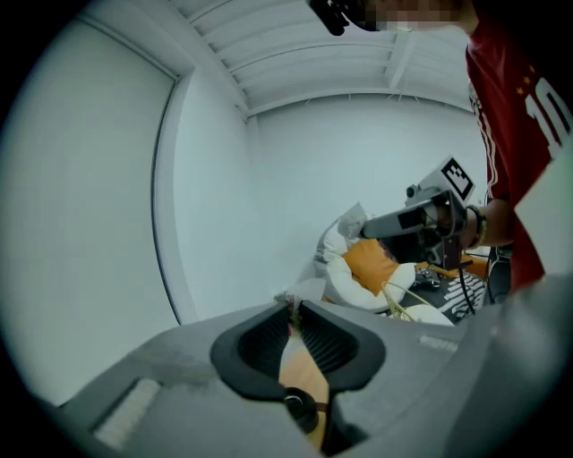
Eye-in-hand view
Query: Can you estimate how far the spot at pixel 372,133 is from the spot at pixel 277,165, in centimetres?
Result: Just about 124.2 centimetres.
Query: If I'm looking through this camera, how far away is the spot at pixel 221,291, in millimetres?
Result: It's about 775 millimetres away.
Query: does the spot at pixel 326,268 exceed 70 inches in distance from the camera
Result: no
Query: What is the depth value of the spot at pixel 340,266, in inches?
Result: 36.8 inches from the camera.
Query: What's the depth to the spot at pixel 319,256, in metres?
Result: About 1.060 metres.
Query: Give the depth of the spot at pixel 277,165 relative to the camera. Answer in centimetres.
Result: It's 152.0 centimetres away.
